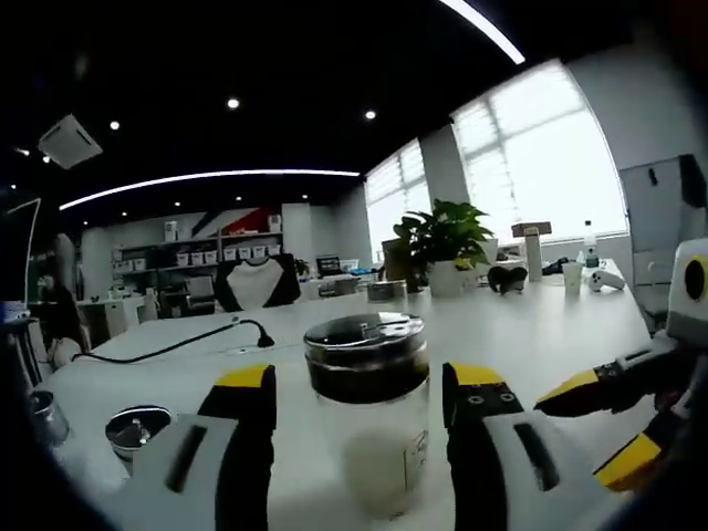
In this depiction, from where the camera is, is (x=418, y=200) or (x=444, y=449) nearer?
(x=444, y=449)

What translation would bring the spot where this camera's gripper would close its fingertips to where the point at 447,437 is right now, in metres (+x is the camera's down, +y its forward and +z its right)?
(0.093, 0.020, 0.074)

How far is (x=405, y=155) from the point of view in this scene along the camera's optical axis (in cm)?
326.2

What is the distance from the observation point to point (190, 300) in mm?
3205

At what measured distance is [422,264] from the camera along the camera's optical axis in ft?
2.861

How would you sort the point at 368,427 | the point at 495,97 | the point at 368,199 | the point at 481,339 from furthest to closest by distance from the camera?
the point at 368,199, the point at 495,97, the point at 481,339, the point at 368,427

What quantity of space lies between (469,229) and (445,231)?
9.0 centimetres

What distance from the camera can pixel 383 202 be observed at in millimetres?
3910

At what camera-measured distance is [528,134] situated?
1571 mm

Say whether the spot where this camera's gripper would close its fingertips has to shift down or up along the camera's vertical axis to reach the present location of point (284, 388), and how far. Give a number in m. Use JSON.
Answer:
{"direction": "down", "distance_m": 0.112}

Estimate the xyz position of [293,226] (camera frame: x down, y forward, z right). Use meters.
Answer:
(-0.842, 4.989, -1.514)

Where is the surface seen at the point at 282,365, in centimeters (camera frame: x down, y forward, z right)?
(16.6, 34.0, -12.9)

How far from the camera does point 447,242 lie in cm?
81.1

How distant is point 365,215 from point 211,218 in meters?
3.387

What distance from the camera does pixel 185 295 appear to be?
3.621m

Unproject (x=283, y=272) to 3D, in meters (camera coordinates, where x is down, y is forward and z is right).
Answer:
(0.043, 1.117, -0.389)

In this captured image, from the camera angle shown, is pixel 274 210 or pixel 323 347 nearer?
pixel 323 347

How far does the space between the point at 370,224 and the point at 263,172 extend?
2.144m

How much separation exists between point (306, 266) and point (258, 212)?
2610 millimetres

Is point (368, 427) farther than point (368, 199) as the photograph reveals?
No

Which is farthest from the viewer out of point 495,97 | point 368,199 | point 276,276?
point 368,199

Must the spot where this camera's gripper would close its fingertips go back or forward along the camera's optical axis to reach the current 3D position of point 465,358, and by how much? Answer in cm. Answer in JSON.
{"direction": "forward", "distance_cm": 16.8}

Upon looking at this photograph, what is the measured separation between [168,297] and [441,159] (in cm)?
536.1

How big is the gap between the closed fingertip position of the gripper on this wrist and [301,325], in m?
0.527

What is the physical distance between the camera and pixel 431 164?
276.0cm

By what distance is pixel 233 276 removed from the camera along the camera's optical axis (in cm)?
108.2

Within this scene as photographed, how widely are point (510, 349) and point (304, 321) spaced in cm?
55.0
